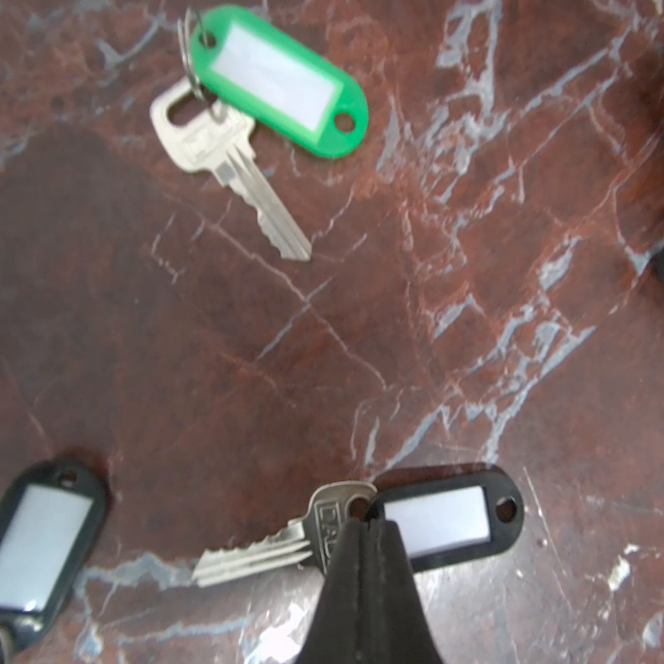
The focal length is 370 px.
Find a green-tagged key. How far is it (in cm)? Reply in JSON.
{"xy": [278, 80], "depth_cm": 9.8}
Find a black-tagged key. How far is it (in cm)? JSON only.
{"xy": [449, 520], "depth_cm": 10.8}
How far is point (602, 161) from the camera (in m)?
0.113
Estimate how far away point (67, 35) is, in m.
0.095
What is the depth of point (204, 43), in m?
0.096
